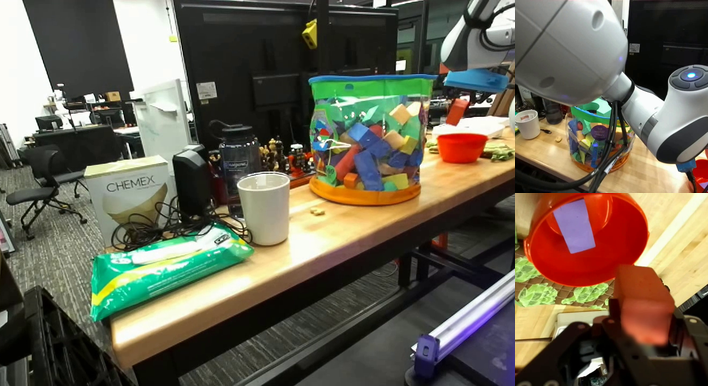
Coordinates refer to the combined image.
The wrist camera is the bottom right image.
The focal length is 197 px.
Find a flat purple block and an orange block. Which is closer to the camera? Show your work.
Flat purple block: pixel (575, 226), depth ≈ 24.2 cm
Orange block: pixel (645, 297), depth ≈ 14.4 cm
Depths: 14.4 < 24.2
Closer to the camera: orange block
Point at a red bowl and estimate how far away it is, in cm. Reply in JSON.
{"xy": [618, 249], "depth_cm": 26.6}
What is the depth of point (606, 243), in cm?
27.4
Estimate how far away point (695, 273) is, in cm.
47.8
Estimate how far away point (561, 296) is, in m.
0.389
